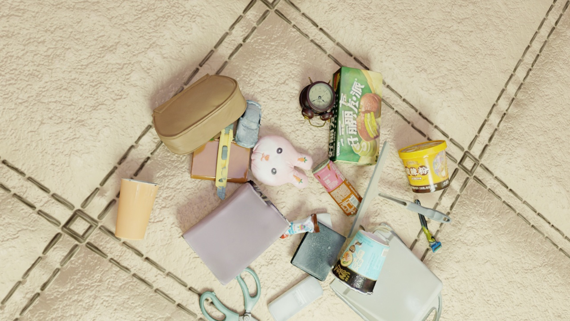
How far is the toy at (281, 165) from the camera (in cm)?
97.7
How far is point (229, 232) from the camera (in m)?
0.86
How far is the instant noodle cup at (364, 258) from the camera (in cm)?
94.3
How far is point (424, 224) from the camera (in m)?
1.06
